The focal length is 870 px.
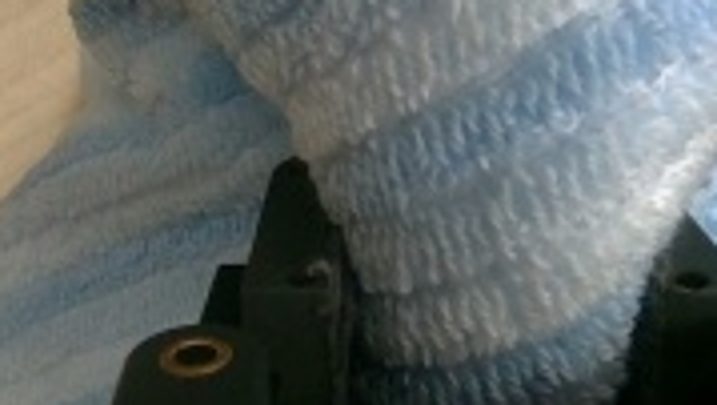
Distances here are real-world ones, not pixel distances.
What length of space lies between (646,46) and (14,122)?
16.3 cm

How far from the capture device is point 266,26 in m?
0.079

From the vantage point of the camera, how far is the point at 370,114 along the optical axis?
0.252 feet

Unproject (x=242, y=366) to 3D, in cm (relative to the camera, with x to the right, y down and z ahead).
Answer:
(-0.9, 1.3, 7.1)

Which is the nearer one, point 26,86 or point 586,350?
point 586,350

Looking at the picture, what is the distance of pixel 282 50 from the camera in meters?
0.079

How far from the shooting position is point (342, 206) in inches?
3.25

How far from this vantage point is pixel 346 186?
81 mm

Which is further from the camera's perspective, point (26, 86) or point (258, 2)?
point (26, 86)

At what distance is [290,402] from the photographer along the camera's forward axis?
0.254 feet

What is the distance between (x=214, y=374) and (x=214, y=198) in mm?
39

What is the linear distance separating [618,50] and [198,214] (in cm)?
5.8

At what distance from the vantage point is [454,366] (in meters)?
0.082

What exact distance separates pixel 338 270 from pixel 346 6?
0.024m

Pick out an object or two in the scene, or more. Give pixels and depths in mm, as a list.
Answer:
- striped towel [490, 86]: 73 mm

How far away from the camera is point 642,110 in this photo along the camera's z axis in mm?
72

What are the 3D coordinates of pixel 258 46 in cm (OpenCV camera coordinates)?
(-0.9, -1.5, 8.1)
